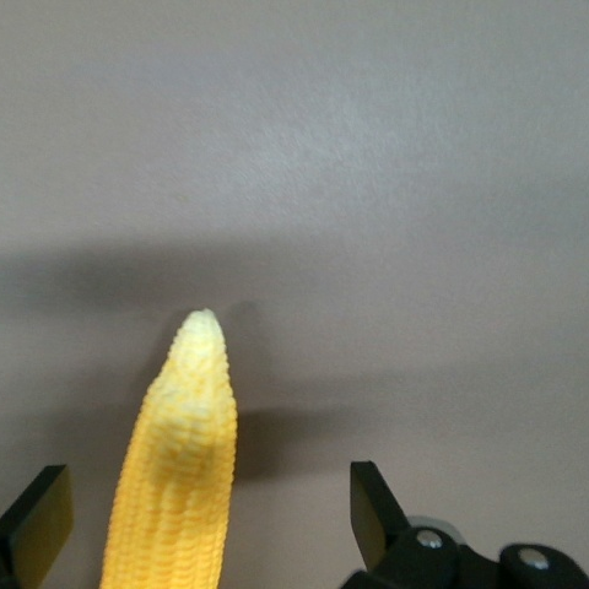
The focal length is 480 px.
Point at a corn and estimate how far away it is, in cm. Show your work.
Location: (171, 508)
Edges: (129, 445), (233, 460)
Size in pixels = √((233 − 129)² + (460 − 445)²) = 105 px
True size ≈ 3.8 cm
Depth = focal length × true size ÷ size in pixels = 480 × 3.8 ÷ 105 = 17.4 cm
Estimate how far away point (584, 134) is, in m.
0.190
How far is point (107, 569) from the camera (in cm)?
17.1
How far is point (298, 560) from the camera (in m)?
0.221
